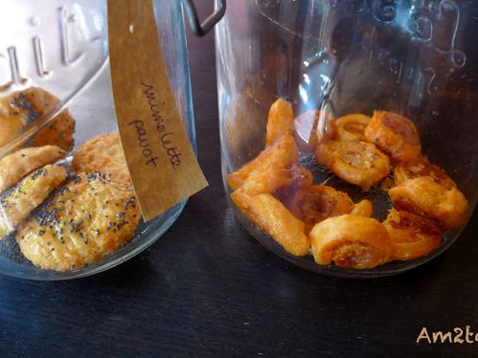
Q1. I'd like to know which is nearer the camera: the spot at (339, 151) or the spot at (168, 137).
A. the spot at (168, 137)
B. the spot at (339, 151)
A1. A

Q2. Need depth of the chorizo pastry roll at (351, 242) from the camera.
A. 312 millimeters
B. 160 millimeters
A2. A

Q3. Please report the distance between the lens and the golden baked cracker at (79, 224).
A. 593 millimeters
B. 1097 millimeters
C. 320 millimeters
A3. C

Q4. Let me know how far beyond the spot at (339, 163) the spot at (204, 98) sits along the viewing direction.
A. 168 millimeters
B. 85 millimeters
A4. B

